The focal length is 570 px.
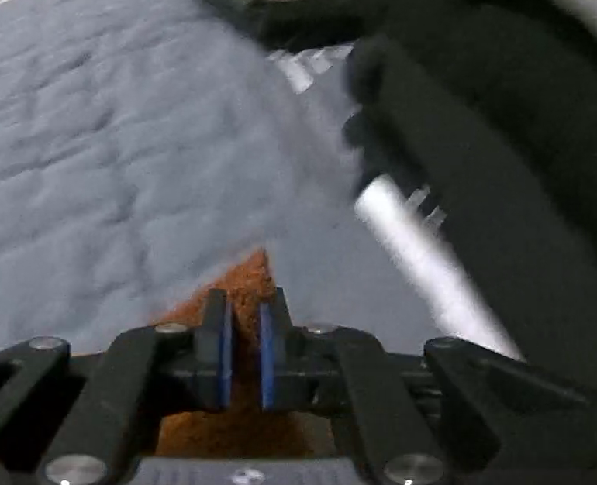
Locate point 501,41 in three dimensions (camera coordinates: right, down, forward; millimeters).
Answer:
(63, -59, 160)

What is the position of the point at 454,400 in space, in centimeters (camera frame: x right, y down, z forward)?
(2.2, 2.3, 7.8)

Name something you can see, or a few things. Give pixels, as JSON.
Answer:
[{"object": "rust cloth", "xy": [233, 431]}]

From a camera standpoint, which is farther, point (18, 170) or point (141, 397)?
point (18, 170)

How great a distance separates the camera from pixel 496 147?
17.0cm

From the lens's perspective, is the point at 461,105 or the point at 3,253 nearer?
the point at 461,105

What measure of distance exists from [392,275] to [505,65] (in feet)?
0.327

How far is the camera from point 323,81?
32.5 centimetres

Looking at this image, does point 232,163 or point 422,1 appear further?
point 232,163

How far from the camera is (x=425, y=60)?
0.624 feet

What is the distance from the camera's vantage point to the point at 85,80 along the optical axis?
34.3cm

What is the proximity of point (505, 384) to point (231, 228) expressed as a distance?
178 mm

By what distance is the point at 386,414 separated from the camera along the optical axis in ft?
0.240

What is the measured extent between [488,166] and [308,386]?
104 millimetres

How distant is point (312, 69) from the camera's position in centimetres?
33.4

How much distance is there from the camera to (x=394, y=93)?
0.661 ft

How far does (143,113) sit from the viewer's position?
311 millimetres

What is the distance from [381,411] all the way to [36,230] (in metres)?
0.223
